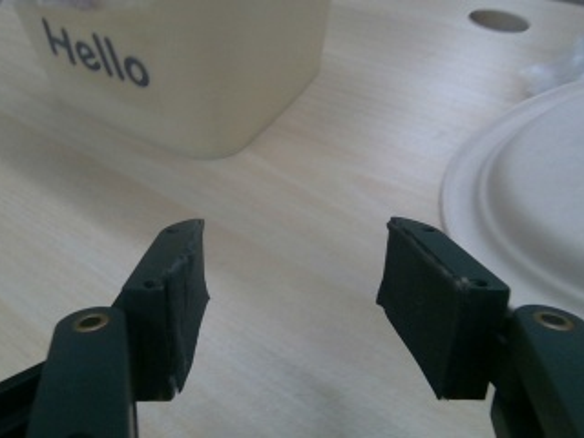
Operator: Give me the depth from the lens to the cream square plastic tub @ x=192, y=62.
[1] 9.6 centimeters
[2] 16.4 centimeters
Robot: [2] 16.4 centimeters
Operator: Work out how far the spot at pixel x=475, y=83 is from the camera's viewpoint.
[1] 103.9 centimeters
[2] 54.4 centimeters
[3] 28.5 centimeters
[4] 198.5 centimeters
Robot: [3] 28.5 centimeters
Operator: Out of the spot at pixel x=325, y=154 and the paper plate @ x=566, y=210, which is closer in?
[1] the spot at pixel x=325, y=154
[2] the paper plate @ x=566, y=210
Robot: [2] the paper plate @ x=566, y=210
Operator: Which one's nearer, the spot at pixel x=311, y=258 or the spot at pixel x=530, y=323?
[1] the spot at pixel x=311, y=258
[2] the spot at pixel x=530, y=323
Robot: [2] the spot at pixel x=530, y=323
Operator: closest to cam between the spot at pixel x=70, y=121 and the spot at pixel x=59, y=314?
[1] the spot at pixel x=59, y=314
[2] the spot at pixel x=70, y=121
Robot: [1] the spot at pixel x=59, y=314
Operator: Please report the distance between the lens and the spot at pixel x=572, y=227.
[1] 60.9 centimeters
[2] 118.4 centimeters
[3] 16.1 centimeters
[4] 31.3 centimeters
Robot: [3] 16.1 centimeters
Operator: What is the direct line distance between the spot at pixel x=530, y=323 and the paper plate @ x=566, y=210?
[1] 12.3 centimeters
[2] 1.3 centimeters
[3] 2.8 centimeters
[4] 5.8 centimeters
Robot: [1] 12.3 centimeters
